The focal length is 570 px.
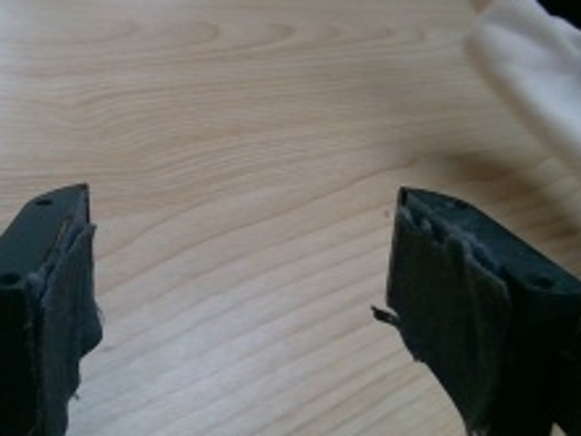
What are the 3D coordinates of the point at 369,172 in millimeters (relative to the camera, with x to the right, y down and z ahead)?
(30, -18, 234)

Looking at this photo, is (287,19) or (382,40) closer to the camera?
(287,19)

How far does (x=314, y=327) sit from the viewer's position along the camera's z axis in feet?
0.540

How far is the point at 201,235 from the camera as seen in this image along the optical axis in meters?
0.166

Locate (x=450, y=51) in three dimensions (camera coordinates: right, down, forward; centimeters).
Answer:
(9.6, -10.2, 37.3)

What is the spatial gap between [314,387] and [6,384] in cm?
9.6

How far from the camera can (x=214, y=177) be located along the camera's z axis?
0.609ft

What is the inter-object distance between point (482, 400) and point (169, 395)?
7.2cm

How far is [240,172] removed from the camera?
0.194m

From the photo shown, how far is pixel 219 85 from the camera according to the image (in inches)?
8.82

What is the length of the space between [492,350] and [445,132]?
0.731ft

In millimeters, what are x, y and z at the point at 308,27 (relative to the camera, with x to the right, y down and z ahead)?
(8, -99, 302)

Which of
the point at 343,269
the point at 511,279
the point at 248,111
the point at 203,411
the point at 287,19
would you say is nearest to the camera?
the point at 511,279

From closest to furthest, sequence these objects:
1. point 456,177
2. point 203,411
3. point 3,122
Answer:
1. point 203,411
2. point 3,122
3. point 456,177

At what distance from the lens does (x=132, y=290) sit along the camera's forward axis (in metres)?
0.141

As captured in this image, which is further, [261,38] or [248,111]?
[261,38]

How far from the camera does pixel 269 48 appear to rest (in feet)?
0.869

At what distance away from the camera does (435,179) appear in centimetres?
25.4

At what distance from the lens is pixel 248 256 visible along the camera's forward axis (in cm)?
17.0

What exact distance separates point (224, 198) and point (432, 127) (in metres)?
0.142

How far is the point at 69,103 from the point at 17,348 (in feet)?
0.418

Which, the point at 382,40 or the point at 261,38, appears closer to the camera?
the point at 261,38

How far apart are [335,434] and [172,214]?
74mm
